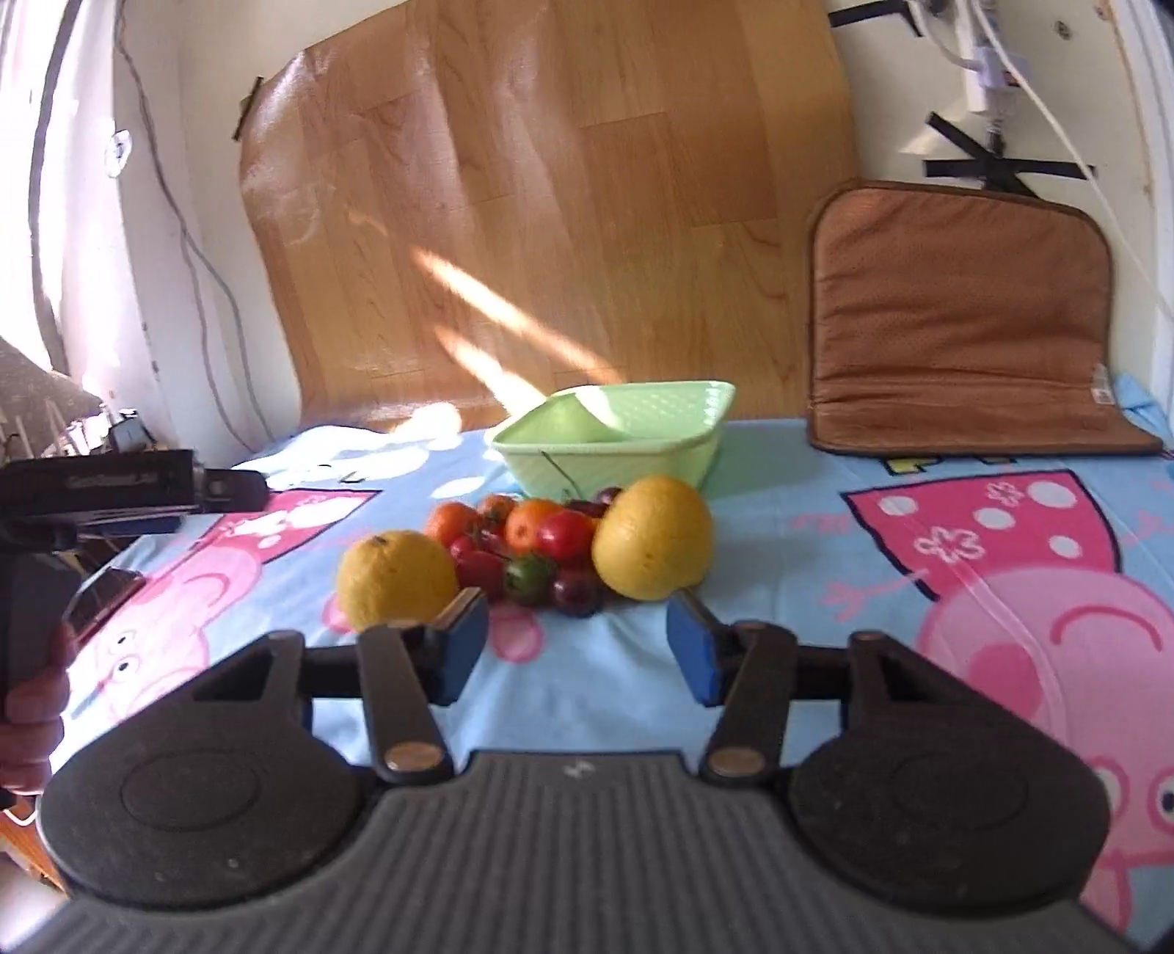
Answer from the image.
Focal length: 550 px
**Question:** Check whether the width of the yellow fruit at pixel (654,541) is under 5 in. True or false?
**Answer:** true

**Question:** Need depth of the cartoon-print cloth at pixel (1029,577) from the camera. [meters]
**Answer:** 0.219 m

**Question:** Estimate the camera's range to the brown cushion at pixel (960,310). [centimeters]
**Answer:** 43.1 cm

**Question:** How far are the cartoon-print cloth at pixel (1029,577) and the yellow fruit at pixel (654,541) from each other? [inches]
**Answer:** 8.6 in

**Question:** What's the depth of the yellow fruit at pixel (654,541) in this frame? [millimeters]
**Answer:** 261 mm

